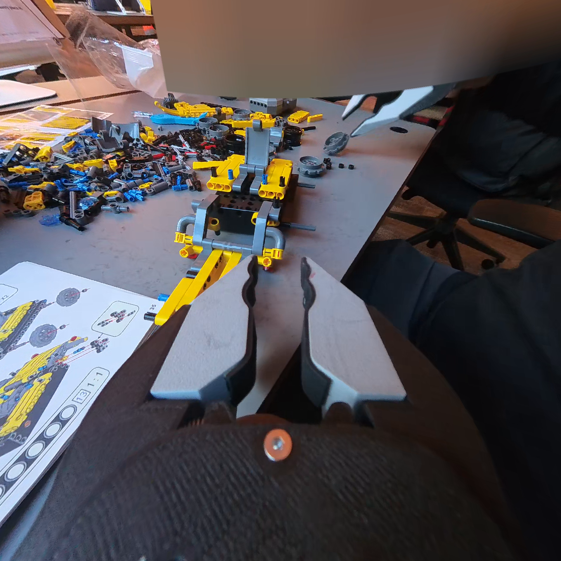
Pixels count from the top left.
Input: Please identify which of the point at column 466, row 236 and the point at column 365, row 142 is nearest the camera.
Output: The point at column 365, row 142.
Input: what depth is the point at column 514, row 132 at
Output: 66.4 cm.
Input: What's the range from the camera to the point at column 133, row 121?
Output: 39.6 cm.
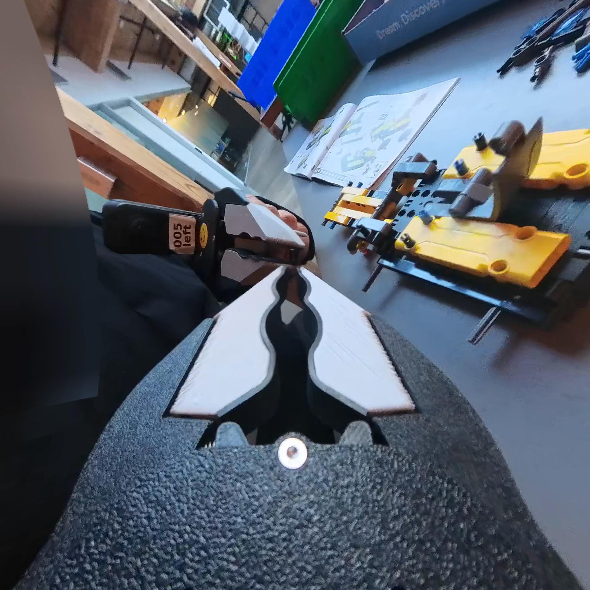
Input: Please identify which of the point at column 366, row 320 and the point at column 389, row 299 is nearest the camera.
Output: The point at column 366, row 320.
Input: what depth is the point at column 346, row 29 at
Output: 40.3 cm.
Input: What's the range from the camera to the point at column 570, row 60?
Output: 15.8 cm.
